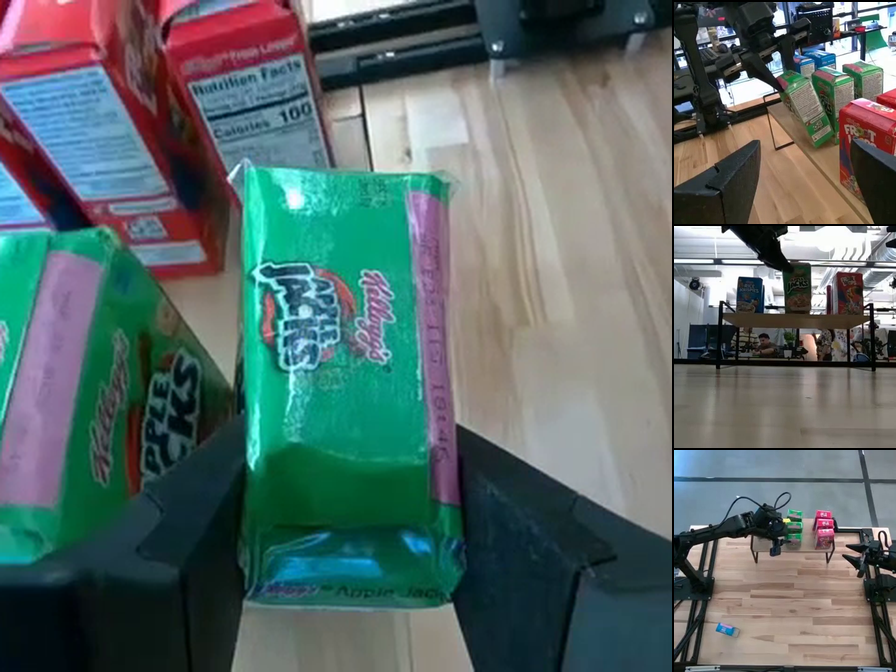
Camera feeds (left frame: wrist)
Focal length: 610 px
the spot at pixel 295,525 observed depth: 3.2 inches
shallower of the spot at pixel 426,502 and the spot at pixel 579,340: The spot at pixel 426,502
straight-line distance the spot at pixel 426,502 to the tilted green cardboard cereal box near 349,381: 0.8 inches
the tilted green cardboard cereal box near 349,381 camera depth: 3.5 inches
distance the spot at pixel 258,157 to the spot at pixel 579,340: 10.4 inches
which farther the spot at pixel 258,157 vs the spot at pixel 572,502: The spot at pixel 258,157
